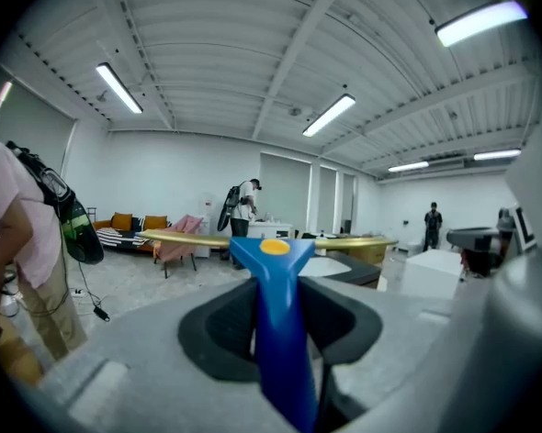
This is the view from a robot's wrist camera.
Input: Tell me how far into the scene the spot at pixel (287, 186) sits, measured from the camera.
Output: roughly 352.1 centimetres
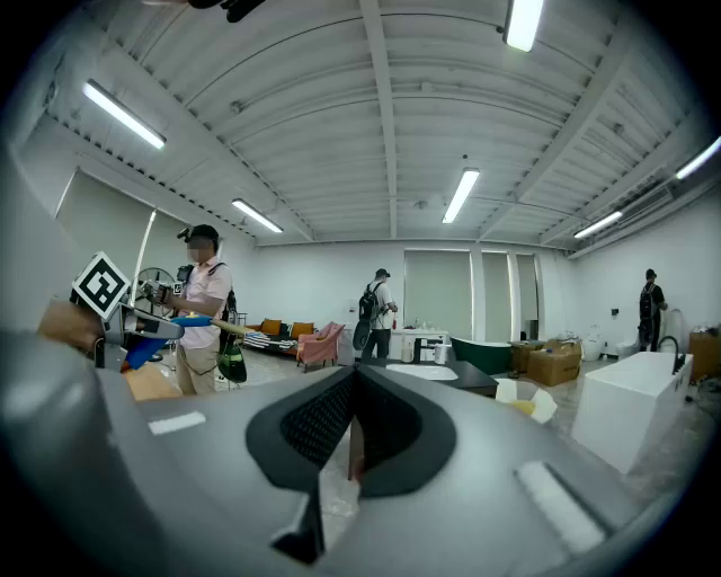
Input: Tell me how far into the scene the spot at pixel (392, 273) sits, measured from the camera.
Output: roughly 356.2 centimetres
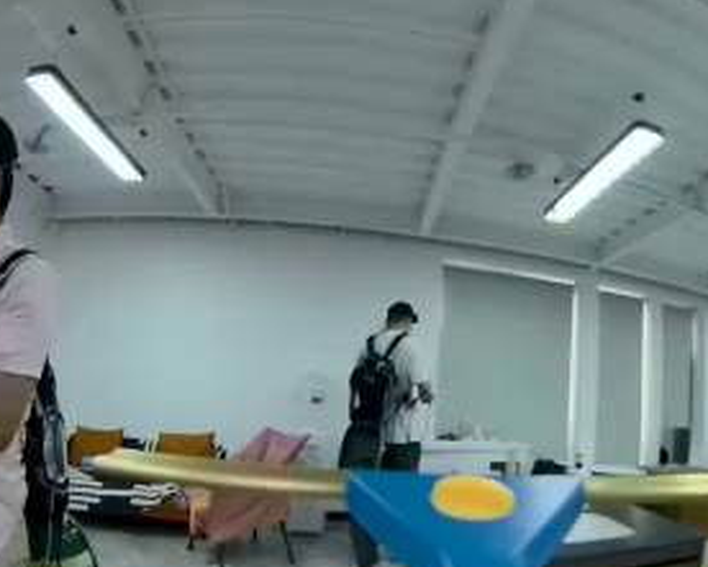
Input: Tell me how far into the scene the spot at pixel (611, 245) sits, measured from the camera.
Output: roughly 328.8 centimetres
